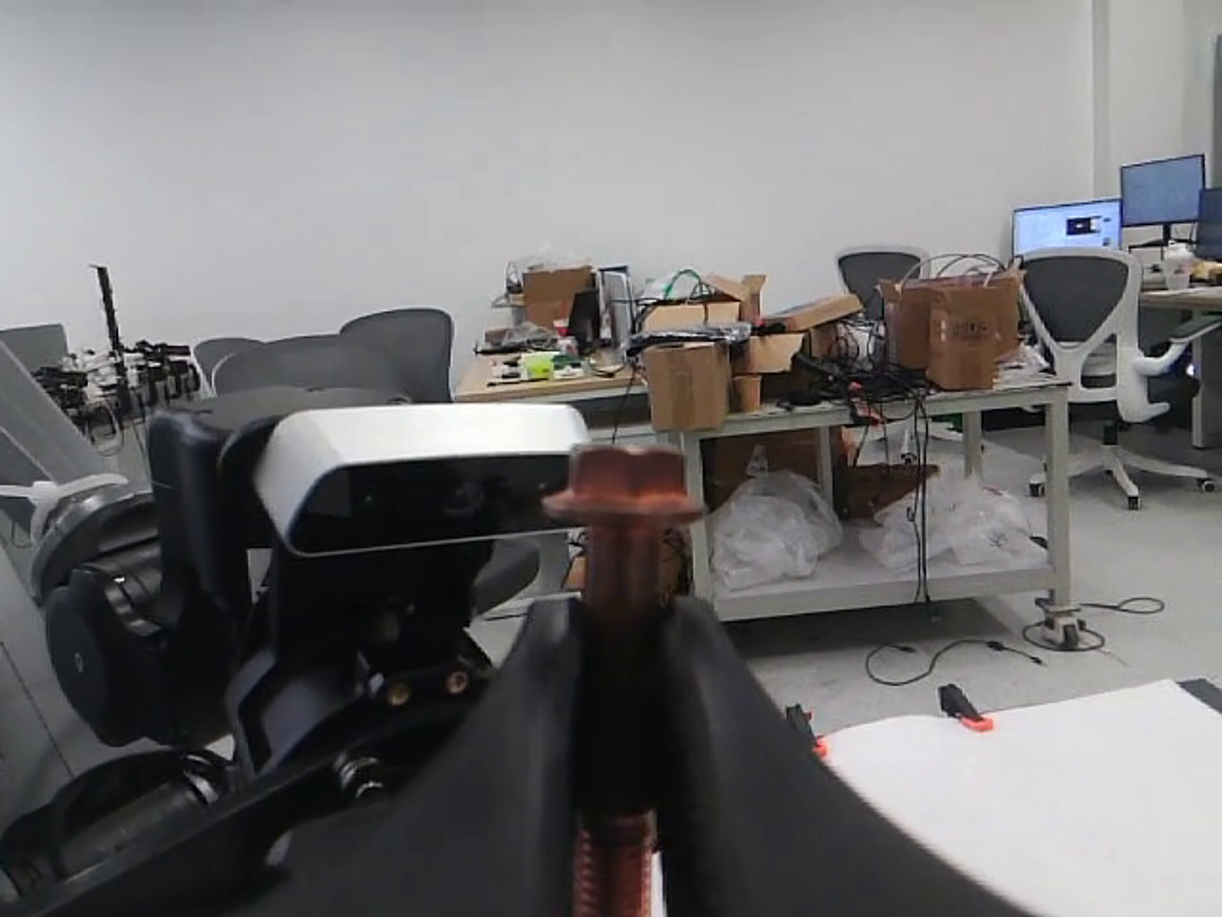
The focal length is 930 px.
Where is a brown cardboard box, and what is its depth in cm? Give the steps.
Pixel: (548, 291)
Endpoints: (555, 271), (561, 320)
Span in the image = sqrt((561 - 555)**2 + (320 - 271)**2) = 49 px
True span ~ 19.1 cm
Depth = focal length * true span / span in the image = 930 * 19.1 / 49 = 362.5 cm
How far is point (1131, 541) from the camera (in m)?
2.780
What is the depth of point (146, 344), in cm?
358.9
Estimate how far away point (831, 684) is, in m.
2.135
